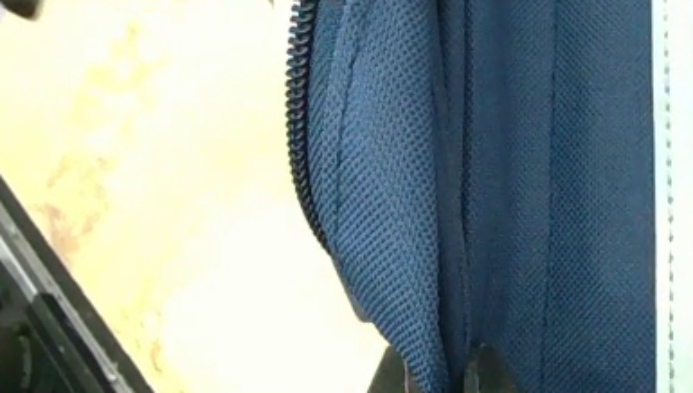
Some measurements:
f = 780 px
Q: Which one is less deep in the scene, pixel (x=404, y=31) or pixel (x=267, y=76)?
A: pixel (x=404, y=31)
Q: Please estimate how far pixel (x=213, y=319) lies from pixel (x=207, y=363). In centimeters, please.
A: 2.5 centimeters
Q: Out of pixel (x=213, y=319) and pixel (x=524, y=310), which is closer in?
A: pixel (x=524, y=310)
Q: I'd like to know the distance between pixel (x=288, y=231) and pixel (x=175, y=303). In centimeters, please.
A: 10.4 centimeters
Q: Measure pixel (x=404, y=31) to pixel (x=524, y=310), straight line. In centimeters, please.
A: 6.9 centimeters
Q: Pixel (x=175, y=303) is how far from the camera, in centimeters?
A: 51.3 centimeters
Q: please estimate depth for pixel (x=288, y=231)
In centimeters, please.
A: 45.8 centimeters
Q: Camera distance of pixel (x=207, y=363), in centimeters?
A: 48.6 centimeters
